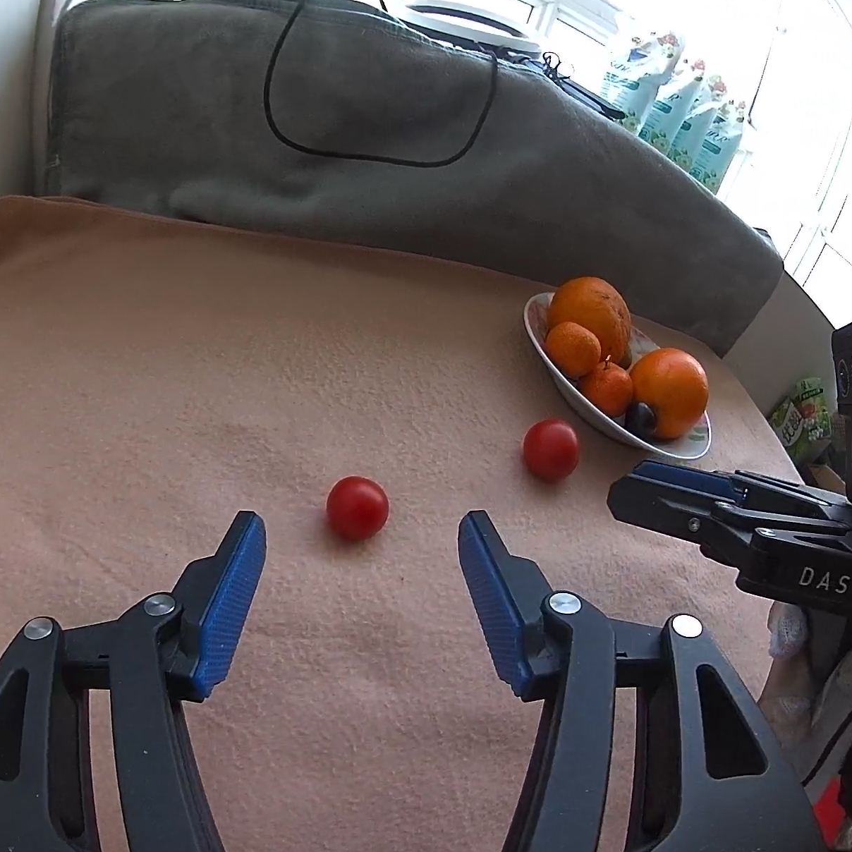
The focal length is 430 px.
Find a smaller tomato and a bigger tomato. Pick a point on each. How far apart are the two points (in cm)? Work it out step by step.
Smaller tomato: at (357, 508), depth ≈ 16.4 cm
Bigger tomato: at (551, 449), depth ≈ 21.0 cm
Offset in the image plane ≈ 10.2 cm
Depth offset = 21.0 − 16.4 = 4.6 cm
Straight-line distance = √(offset in the image plane² + depth offset²) = √(10.2² + 4.6²) = 11.2 cm
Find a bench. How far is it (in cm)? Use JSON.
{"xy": [89, 398], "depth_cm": 17.9}
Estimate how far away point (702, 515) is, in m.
0.115
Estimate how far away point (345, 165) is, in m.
0.283
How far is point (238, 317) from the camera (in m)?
0.249
